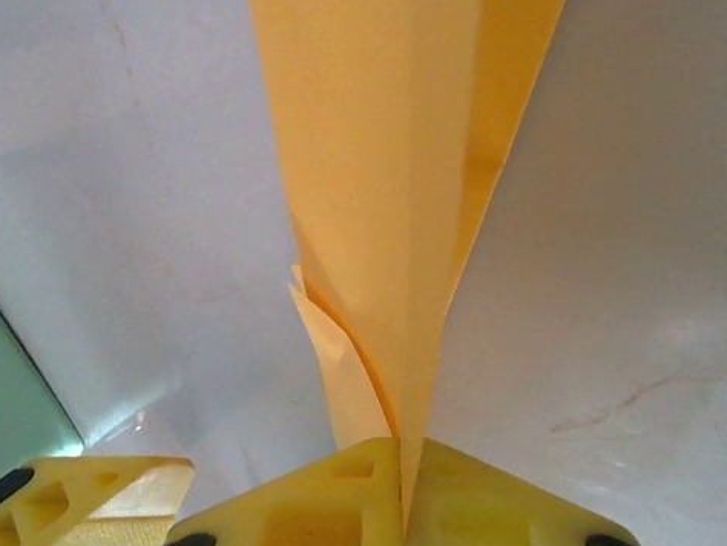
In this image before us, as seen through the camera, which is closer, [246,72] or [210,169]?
[246,72]

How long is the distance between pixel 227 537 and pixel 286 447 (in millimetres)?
169

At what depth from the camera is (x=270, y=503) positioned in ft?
0.24

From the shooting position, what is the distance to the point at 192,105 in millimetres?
157

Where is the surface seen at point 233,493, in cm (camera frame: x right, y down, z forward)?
(-6.3, 10.7, 29.9)

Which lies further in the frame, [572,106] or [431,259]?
[431,259]

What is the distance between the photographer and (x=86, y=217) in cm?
24.5

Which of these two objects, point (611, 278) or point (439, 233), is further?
point (439, 233)

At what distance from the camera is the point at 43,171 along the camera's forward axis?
0.25 metres

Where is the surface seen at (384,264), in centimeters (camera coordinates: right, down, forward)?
(0.5, -0.2, 13.8)

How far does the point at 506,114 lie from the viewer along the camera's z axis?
0.315ft

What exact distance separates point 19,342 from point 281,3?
42.7cm

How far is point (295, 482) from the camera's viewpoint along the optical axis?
7.7 cm

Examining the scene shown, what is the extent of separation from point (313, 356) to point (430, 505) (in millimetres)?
113

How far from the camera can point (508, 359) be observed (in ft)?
0.42

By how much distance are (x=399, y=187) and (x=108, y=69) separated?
108 millimetres

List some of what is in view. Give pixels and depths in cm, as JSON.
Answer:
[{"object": "paper", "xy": [396, 115], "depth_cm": 11.2}]

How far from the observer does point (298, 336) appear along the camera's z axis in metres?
0.18
